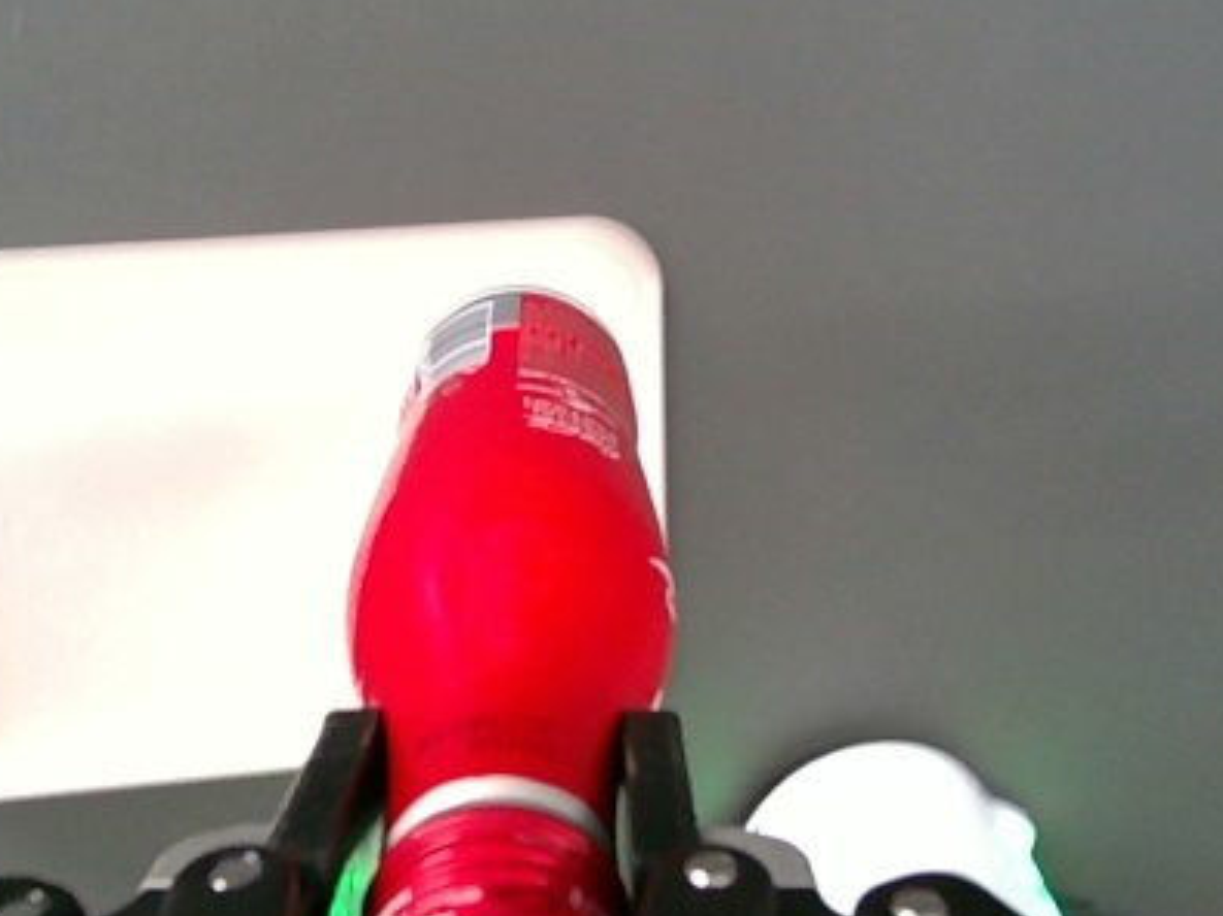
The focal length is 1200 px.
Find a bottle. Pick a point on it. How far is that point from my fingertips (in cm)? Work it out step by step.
Where the fingertips would meet: at (487, 776), depth ≈ 15.5 cm
Bottle: at (509, 595), depth ≈ 15.5 cm
Forward = object depth − fingertip depth = 15.5 − 15.5 = 0.0 cm
Right of the fingertips ≈ 0.3 cm
Down from the fingertips ≈ -2.4 cm
Distance = √(forward² + right² + down²) = √(0.0² + 0.3² + (-2.4)²) = 2.4 cm
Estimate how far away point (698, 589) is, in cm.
60.6
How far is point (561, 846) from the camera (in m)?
0.12
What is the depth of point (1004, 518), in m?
0.61
